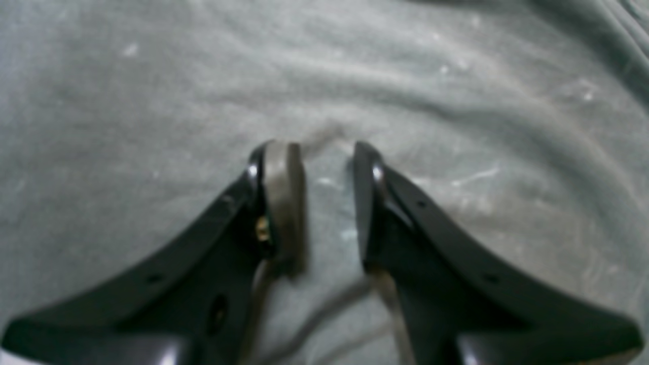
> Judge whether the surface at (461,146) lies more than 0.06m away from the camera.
Yes
